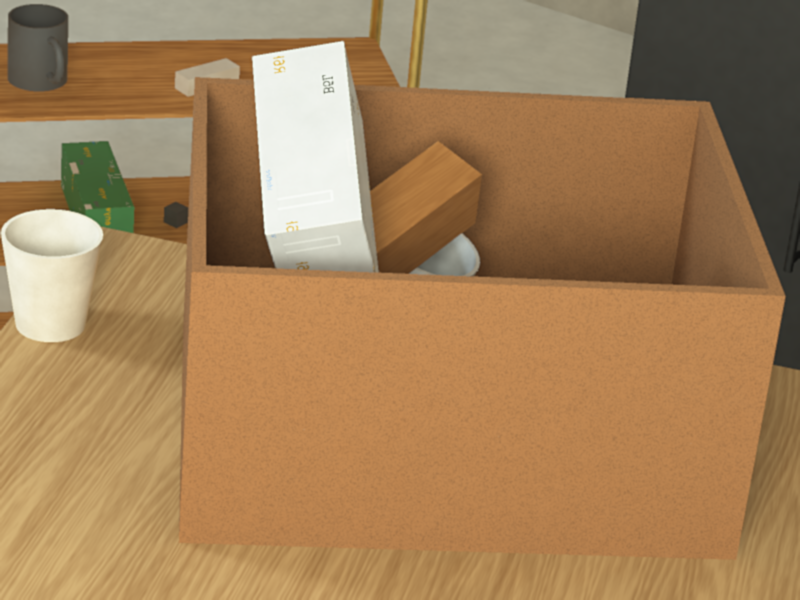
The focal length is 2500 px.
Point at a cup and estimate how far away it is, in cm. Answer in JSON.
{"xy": [51, 271], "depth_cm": 193.2}
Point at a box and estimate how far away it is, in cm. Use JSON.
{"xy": [313, 161], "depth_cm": 173.2}
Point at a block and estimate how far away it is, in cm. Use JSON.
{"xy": [423, 208], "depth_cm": 182.3}
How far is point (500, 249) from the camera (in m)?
1.99
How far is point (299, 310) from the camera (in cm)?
166.9
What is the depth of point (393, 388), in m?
1.71
